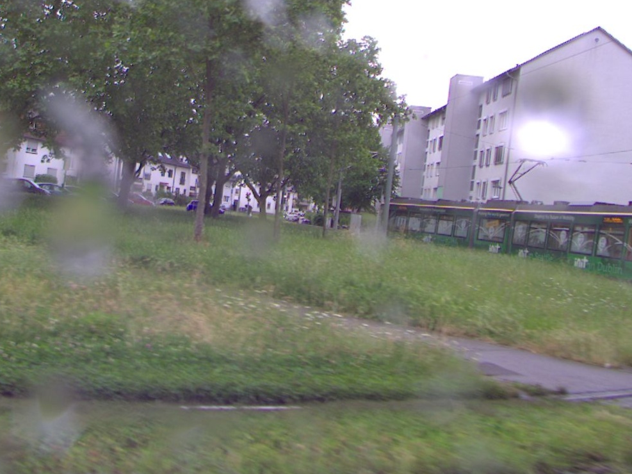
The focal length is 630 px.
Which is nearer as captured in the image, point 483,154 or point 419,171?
point 483,154

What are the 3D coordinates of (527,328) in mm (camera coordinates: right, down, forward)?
(3142, 1313, 10330)

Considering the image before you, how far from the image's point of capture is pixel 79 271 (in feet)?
24.1

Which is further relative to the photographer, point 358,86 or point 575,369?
point 358,86

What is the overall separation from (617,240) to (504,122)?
2813 centimetres

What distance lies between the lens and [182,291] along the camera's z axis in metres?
7.13

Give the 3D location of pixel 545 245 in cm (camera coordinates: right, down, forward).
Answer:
(1039, 32, 3132)

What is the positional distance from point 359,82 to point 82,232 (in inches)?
583

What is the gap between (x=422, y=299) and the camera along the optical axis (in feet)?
34.6

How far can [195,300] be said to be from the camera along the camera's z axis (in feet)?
22.7

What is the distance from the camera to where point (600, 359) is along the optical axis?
9218mm

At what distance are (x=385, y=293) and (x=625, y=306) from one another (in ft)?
22.2

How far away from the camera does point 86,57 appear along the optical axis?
1888 cm

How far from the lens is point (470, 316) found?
10348mm

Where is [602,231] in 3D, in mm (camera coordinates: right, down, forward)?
(11264, -266, 27398)

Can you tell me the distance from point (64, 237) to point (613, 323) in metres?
10.5

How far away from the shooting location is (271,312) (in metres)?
6.63

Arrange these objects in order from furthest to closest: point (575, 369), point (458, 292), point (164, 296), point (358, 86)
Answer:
1. point (358, 86)
2. point (458, 292)
3. point (575, 369)
4. point (164, 296)

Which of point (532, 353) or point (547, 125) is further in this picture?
point (547, 125)

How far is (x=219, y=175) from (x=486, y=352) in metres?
32.5

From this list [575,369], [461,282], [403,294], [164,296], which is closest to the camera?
[164,296]

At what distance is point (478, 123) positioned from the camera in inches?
2328

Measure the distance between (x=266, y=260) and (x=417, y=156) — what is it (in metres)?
65.4
